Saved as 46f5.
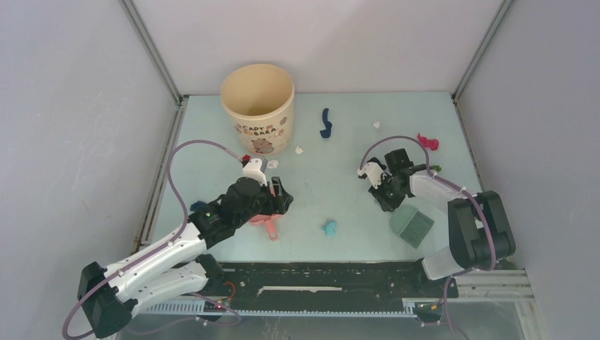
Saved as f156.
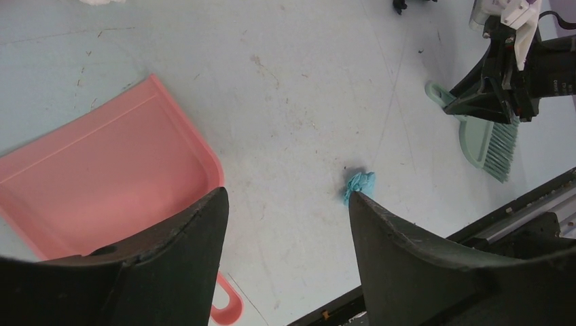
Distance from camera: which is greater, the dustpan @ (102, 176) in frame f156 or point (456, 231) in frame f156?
point (456, 231) in frame f156
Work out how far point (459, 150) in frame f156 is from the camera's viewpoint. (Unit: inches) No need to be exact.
16
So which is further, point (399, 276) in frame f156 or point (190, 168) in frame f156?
point (190, 168) in frame f156
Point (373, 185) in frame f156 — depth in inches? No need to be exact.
13
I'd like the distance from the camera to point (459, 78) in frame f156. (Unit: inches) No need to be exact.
17
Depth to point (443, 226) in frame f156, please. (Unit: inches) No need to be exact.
15
